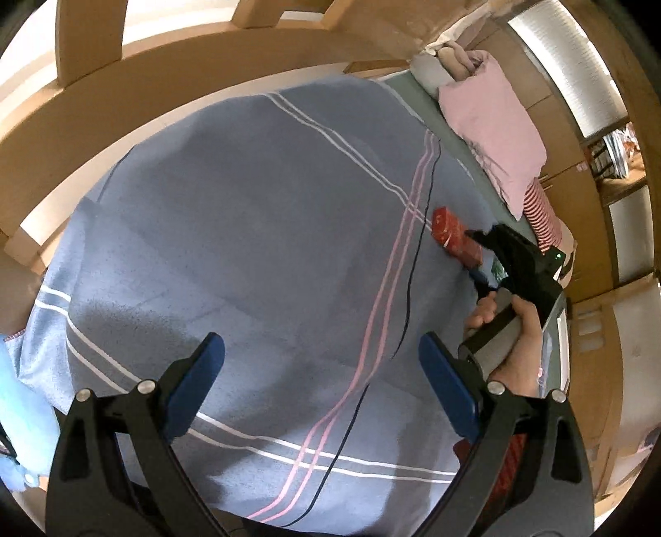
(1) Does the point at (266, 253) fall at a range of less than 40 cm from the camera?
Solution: Yes.
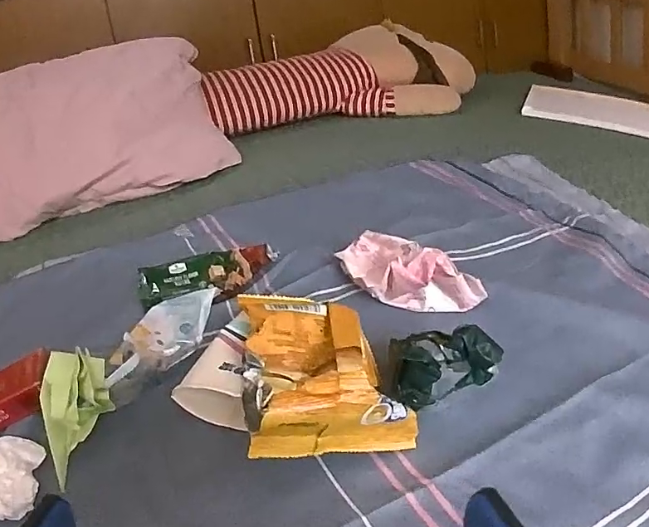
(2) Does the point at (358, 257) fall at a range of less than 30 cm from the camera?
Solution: No.
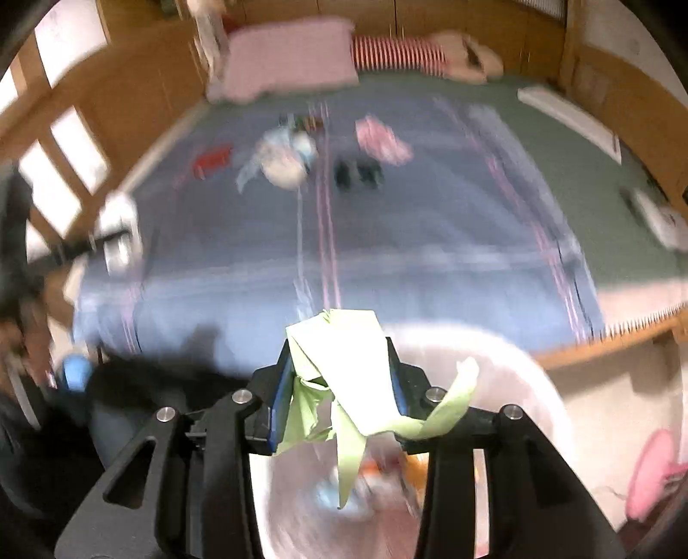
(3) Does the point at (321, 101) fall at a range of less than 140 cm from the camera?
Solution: Yes.
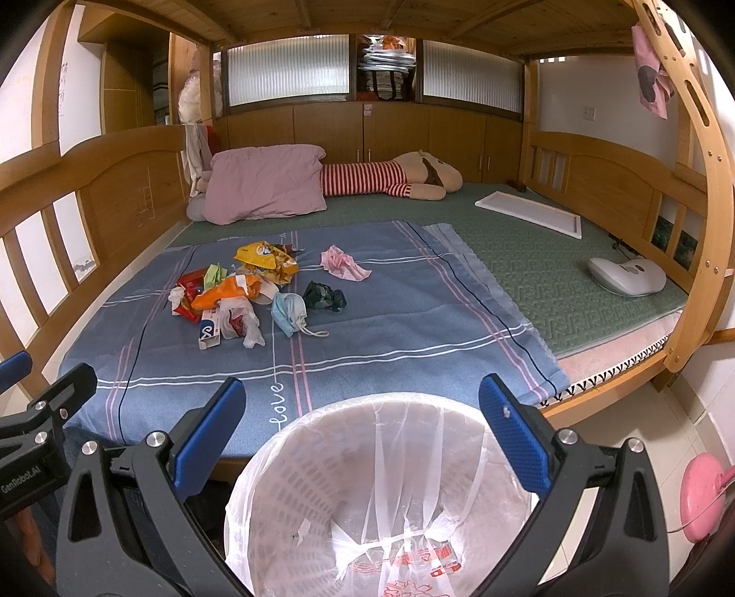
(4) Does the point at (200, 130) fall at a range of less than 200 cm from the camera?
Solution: Yes.
